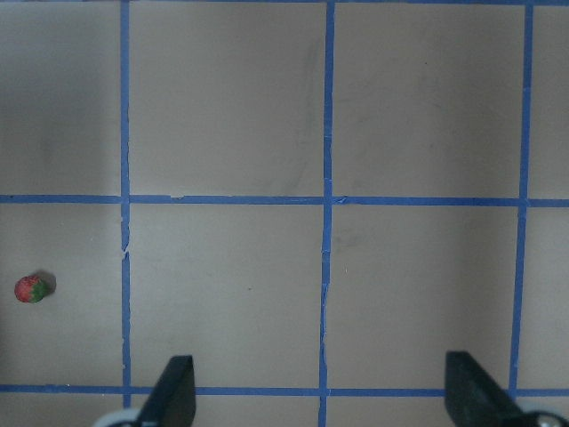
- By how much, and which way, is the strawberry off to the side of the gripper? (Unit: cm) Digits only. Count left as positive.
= +31.3
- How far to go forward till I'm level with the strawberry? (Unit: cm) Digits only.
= 31.1
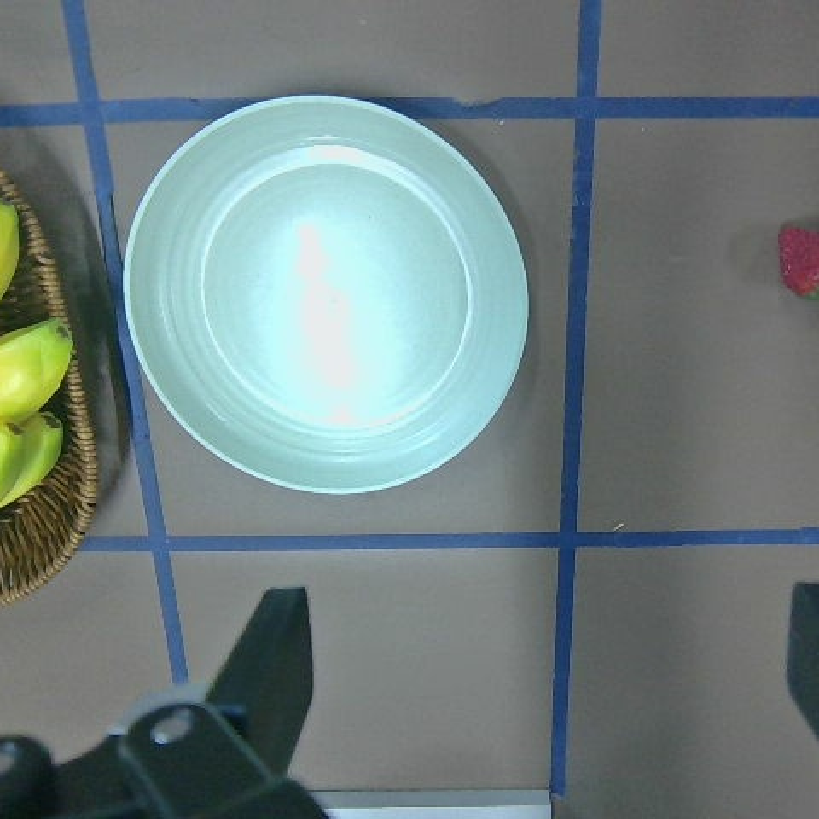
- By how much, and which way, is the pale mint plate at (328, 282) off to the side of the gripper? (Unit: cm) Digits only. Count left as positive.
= +10.0
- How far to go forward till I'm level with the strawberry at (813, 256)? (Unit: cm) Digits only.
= 25.0
